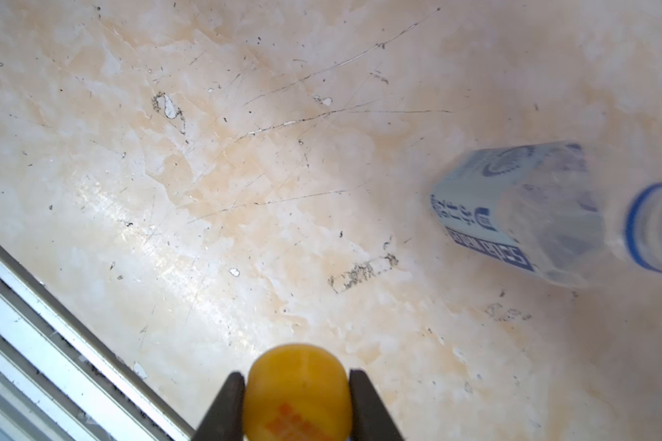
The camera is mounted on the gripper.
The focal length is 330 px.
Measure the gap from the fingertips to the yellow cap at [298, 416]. 1.4 cm.
